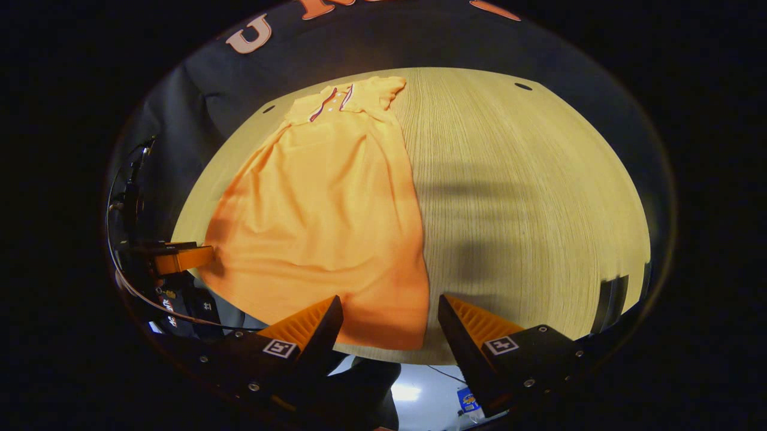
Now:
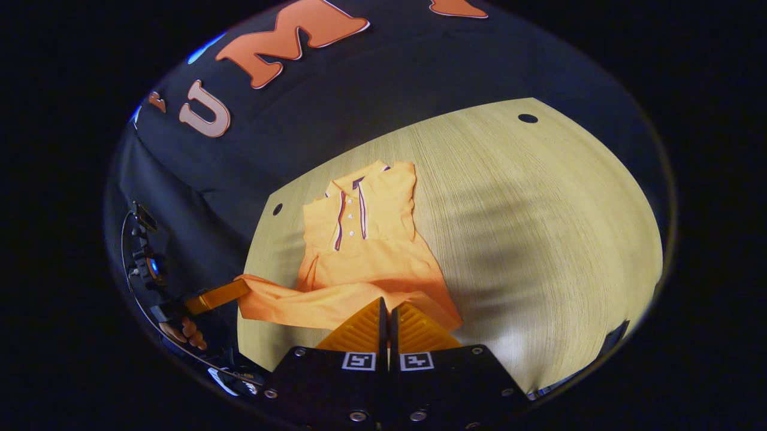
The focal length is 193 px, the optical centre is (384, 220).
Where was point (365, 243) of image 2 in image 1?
[339, 114]
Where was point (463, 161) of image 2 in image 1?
[449, 87]
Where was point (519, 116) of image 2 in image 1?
[515, 83]
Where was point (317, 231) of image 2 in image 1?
[299, 111]
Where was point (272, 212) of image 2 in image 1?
[262, 112]
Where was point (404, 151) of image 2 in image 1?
[402, 77]
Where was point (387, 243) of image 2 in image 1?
[358, 113]
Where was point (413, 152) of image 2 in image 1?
[408, 77]
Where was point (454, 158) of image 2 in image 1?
[442, 85]
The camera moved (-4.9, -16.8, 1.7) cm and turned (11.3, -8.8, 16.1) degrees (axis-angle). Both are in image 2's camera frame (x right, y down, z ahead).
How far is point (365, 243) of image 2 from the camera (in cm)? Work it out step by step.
Same point in image 1: (339, 114)
Lens distortion: too large to triangulate
Depth by eye ≈ 30.8 cm
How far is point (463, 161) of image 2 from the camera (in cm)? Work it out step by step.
Same point in image 1: (449, 87)
Lens distortion: too large to triangulate
Depth by eye ≈ 33.0 cm
